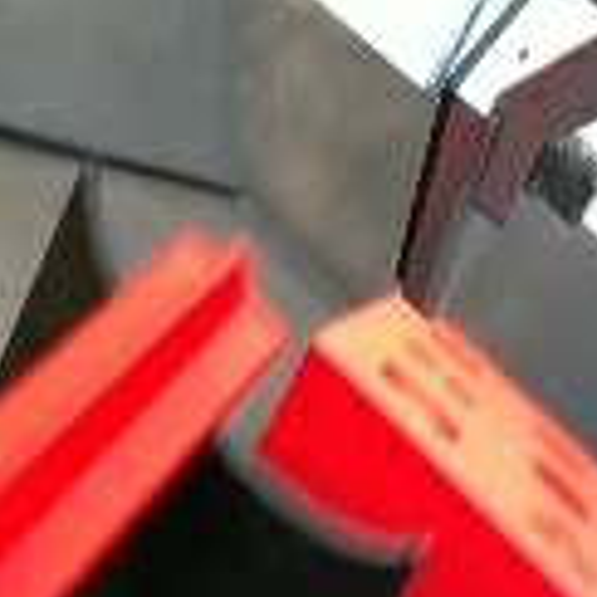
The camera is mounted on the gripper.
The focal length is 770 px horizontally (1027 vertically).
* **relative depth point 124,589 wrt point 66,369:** 4 centimeters
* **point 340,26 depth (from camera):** 66 centimeters
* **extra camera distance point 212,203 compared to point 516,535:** 27 centimeters
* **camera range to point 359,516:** 33 centimeters
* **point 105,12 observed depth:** 51 centimeters
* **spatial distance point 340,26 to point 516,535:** 42 centimeters
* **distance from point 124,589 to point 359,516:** 15 centimeters
